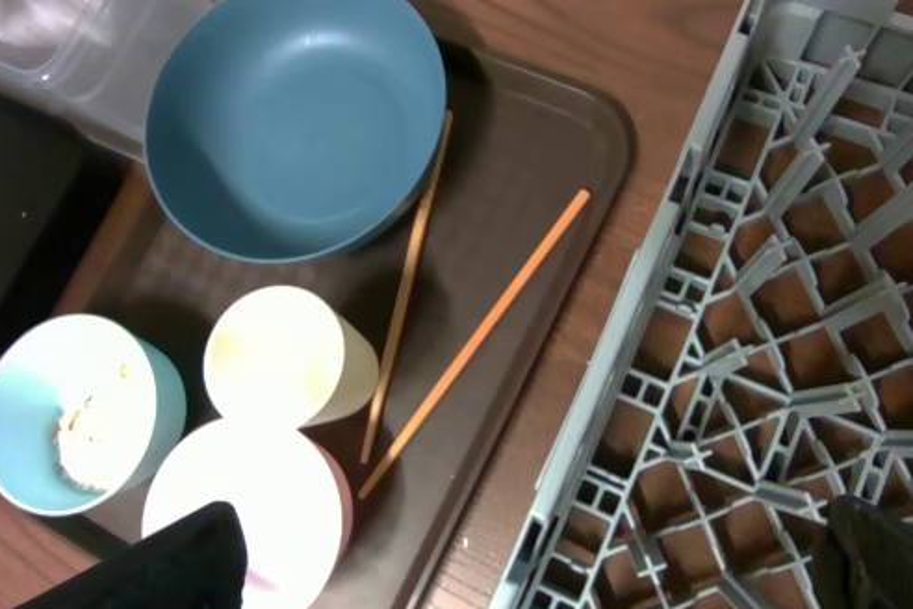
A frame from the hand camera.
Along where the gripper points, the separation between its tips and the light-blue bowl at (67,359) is 27.4 centimeters.
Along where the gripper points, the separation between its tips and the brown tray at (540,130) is 35.5 centimeters.
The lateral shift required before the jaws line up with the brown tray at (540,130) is 1.1 centimeters to the right.
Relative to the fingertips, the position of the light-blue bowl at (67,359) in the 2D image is higher.
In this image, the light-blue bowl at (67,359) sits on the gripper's left.
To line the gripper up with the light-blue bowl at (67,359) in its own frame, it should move 29.9 centimeters to the left and 10.8 centimeters down.
